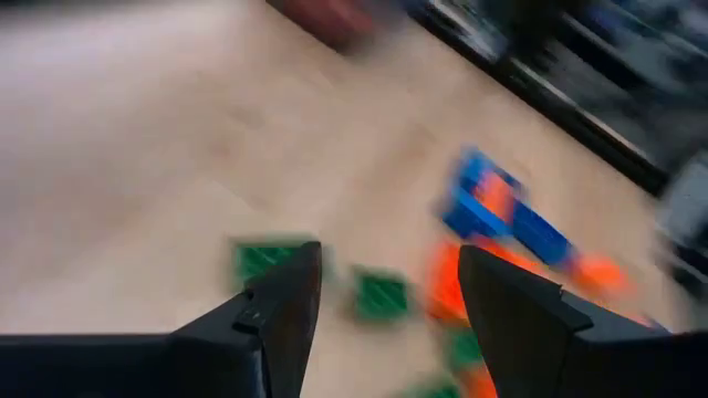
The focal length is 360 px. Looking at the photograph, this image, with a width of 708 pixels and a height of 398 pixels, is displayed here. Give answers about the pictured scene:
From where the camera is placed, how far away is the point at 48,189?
0.229 m

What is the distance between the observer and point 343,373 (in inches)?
9.32

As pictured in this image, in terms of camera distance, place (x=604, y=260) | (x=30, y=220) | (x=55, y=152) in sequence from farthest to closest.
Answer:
(x=604, y=260) → (x=55, y=152) → (x=30, y=220)

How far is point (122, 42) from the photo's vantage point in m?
0.330

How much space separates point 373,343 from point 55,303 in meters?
0.194

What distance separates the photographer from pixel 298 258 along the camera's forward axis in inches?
3.73

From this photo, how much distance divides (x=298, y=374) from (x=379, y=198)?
0.272 meters

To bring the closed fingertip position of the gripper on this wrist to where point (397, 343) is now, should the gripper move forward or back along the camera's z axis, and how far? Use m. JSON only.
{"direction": "forward", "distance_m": 0.156}

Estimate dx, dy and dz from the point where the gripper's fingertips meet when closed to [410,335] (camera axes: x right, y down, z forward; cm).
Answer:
(3.1, 8.2, 16.5)

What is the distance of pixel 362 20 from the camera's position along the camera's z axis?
443 millimetres

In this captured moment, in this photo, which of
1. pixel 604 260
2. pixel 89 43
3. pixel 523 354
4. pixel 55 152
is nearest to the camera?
pixel 523 354

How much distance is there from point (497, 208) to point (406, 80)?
24.9 cm

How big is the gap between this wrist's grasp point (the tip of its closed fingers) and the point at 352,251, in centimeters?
19.1

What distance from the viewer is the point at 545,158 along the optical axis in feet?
1.839

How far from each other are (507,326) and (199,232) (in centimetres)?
22.8

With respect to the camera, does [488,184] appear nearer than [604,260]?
Yes

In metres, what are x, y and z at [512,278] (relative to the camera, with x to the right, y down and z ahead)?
(0.035, 0.017, 0.080)

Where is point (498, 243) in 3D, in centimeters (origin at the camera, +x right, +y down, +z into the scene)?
(13.8, 4.0, 34.8)

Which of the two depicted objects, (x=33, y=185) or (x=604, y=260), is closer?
(x=33, y=185)

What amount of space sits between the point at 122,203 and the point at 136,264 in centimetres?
4.8

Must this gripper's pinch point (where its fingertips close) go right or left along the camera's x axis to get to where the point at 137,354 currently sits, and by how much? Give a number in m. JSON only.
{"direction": "left", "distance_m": 0.032}

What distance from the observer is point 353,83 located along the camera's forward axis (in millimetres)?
454

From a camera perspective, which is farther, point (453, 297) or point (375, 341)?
point (453, 297)

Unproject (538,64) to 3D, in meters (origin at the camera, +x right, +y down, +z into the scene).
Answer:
(0.328, -0.250, 0.643)

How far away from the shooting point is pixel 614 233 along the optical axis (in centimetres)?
50.9

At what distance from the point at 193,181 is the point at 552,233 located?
366 millimetres

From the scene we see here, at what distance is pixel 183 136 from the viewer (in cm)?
29.6
